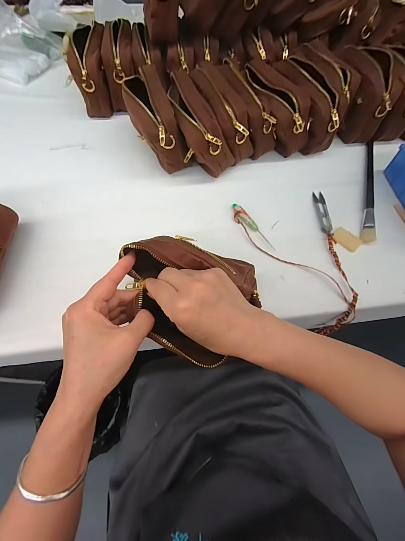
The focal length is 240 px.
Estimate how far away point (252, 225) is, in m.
0.419
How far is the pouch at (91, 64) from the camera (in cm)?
54.0
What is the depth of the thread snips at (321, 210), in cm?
44.6
